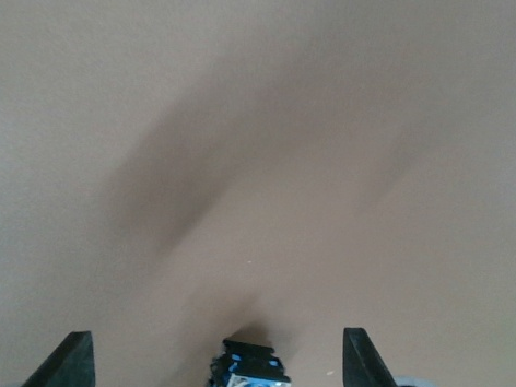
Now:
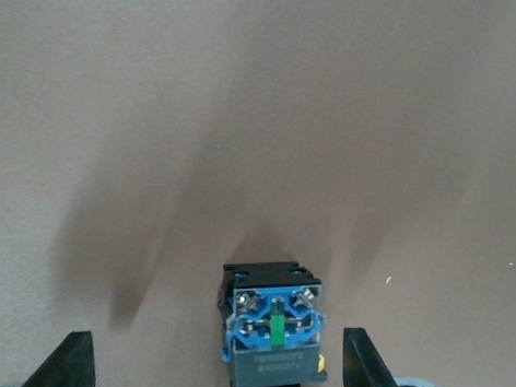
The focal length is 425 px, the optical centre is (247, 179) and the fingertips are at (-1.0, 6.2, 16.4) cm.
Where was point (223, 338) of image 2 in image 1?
out of view
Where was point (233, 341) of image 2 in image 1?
out of view
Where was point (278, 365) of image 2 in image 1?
out of view
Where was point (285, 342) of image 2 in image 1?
out of view
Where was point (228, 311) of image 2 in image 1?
[222, 384]
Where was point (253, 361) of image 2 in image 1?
out of view
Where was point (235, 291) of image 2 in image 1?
[233, 375]
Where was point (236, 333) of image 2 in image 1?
out of view
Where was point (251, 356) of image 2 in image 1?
out of view
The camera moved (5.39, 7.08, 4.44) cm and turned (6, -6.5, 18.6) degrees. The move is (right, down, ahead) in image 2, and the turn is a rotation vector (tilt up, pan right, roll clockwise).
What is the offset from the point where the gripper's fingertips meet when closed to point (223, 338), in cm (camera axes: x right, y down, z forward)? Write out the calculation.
In image 1: out of view, so can't triangulate
Depth by eye: about 16.5 cm
Right of the camera = (x - centre x) * depth / focal length = (223 - 247) * 16.5 / 425 = -0.9 cm
Down from the camera = (y - centre y) * depth / focal length = (338 - 179) * 16.5 / 425 = 6.2 cm
From the fingertips = (right, down, depth) - fingertips = (-0.9, 6.2, 16.5) - (-1.0, 6.2, 16.4) = (0.1, 0.0, 0.1) cm
Between the fingers? yes
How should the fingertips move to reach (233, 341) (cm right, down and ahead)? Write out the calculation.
In image 1: out of view, so can't triangulate
Depth by eye: about 15.1 cm
Right of the camera = (x - centre x) * depth / focal length = (233 - 247) * 15.1 / 425 = -0.5 cm
Down from the camera = (y - centre y) * depth / focal length = (341 - 179) * 15.1 / 425 = 5.8 cm
From the fingertips = (right, down, depth) - fingertips = (-0.5, 5.8, 15.1) - (-1.0, 6.2, 16.4) = (0.5, -0.4, -1.3) cm
Between the fingers? yes
